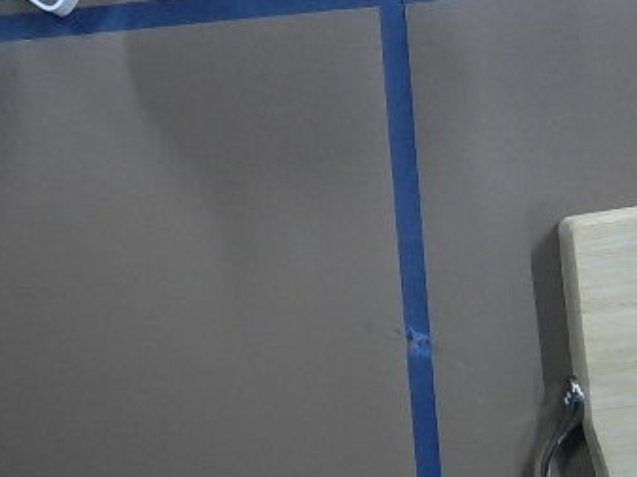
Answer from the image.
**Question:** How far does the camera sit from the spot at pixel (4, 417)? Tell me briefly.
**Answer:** The spot at pixel (4, 417) appears at a camera distance of 33.5 cm.

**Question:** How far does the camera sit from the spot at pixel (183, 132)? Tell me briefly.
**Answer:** The spot at pixel (183, 132) appears at a camera distance of 32.8 cm.

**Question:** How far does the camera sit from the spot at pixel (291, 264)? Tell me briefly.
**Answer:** The spot at pixel (291, 264) appears at a camera distance of 33.2 cm.

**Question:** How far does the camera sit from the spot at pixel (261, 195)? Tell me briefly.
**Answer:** The spot at pixel (261, 195) appears at a camera distance of 33.0 cm.

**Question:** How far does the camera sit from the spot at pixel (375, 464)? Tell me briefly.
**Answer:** The spot at pixel (375, 464) appears at a camera distance of 33.8 cm.

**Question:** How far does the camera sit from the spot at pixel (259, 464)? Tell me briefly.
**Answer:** The spot at pixel (259, 464) appears at a camera distance of 33.7 cm.

